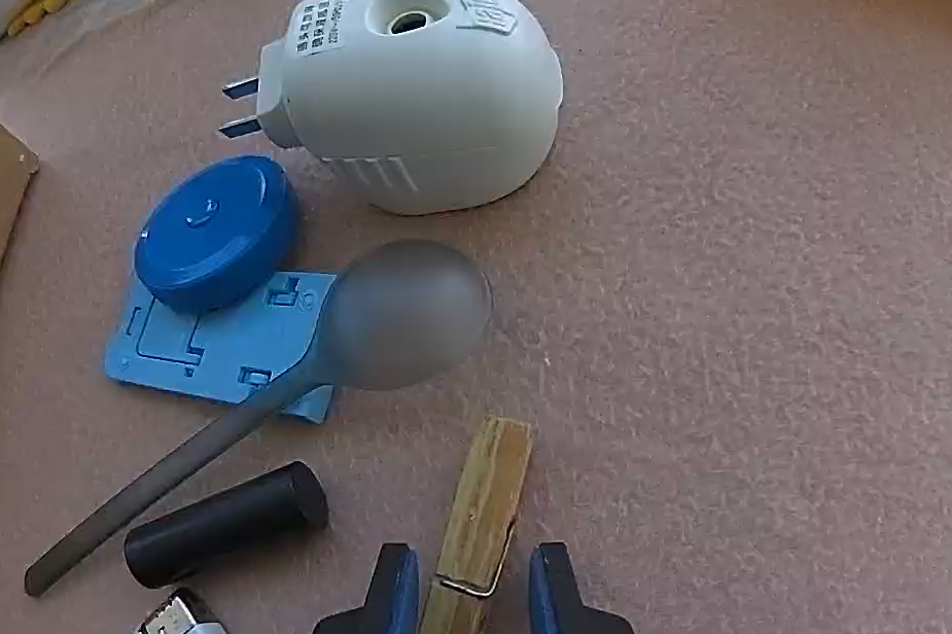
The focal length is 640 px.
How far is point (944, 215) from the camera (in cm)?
12.9
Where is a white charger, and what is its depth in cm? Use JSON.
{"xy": [425, 89], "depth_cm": 12.1}
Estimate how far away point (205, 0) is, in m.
0.220
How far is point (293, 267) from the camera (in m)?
0.165
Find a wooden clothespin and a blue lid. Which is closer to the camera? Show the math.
Wooden clothespin: at (494, 474), depth ~ 12.6 cm
Blue lid: at (224, 229), depth ~ 15.2 cm
Compare the depths: 12.6 < 15.2
Answer: wooden clothespin
